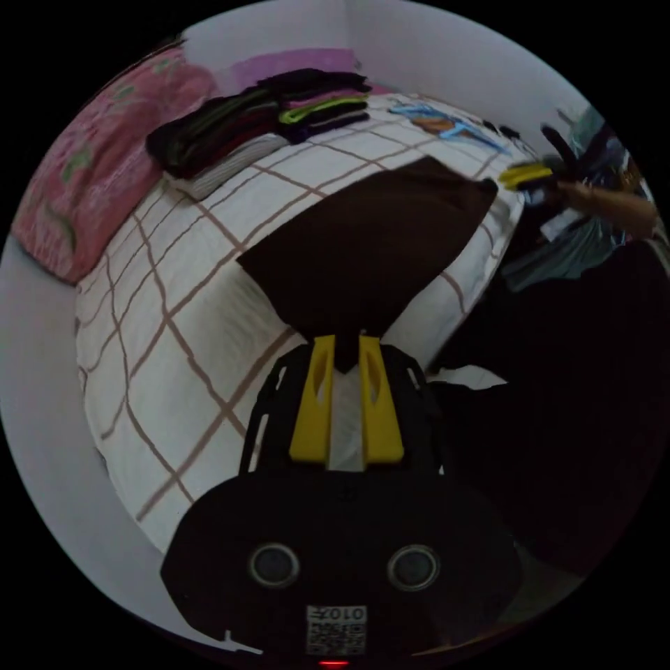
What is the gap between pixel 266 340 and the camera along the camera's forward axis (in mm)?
305

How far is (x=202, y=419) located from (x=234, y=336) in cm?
16.3

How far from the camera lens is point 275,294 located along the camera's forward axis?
306mm

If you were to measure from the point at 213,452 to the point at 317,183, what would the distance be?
2.053ft

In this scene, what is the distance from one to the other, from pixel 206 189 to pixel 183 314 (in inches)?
16.73

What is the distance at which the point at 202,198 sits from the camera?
0.42 meters

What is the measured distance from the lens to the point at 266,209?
38.1 centimetres

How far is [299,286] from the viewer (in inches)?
11.83

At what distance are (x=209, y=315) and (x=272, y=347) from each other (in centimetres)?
15.4

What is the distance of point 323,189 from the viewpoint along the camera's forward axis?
1.263ft

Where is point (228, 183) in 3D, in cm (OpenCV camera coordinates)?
(-34.8, -50.3, 43.5)

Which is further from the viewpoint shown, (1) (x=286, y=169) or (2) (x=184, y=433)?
(1) (x=286, y=169)

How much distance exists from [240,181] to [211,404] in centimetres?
61.6

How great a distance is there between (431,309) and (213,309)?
0.40 m

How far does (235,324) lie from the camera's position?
1.038ft

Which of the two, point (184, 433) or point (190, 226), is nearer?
point (184, 433)

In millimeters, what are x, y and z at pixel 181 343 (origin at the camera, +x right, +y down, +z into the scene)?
(-308, 1, 310)

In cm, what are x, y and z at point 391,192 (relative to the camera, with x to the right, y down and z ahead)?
(11.9, -33.4, 35.1)

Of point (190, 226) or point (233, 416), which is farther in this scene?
point (190, 226)

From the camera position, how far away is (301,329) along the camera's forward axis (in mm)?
300

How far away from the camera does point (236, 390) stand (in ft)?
0.95
